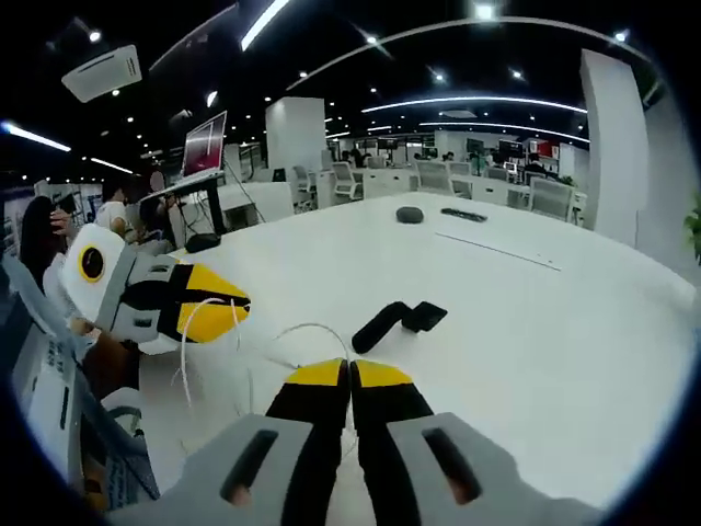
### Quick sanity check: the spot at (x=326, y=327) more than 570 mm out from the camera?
No.

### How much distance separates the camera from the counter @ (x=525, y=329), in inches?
7.9 in.

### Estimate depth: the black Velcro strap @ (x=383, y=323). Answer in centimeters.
20.0 cm.

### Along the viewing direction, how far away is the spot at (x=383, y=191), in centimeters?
282.6 cm.

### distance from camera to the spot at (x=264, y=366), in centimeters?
18.7 cm.

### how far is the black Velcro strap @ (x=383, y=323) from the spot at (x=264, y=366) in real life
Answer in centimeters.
11.7 cm.

